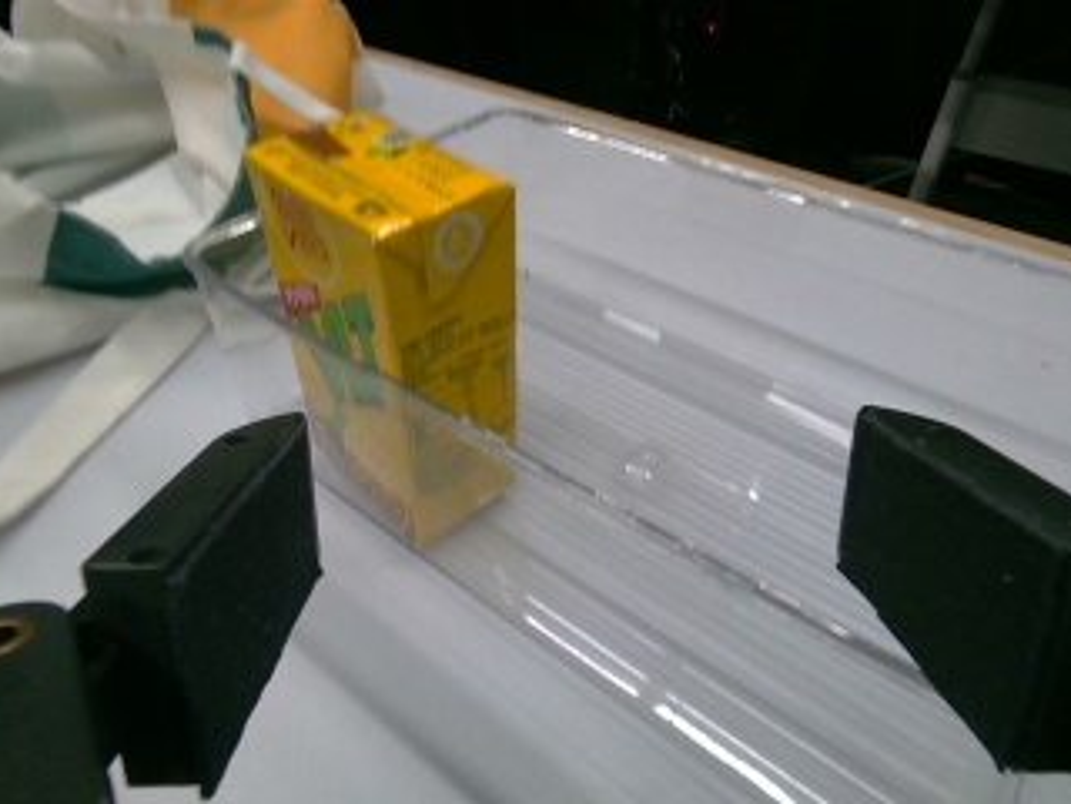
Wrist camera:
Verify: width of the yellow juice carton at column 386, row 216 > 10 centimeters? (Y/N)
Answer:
N
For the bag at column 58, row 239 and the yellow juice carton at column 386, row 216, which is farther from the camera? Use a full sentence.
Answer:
Comparing the yellow juice carton at column 386, row 216 and the bag at column 58, row 239, the more distant object is the bag.
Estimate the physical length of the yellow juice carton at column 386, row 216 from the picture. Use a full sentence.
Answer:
The span of the yellow juice carton at column 386, row 216 along its longest direction is 11.2 centimeters.
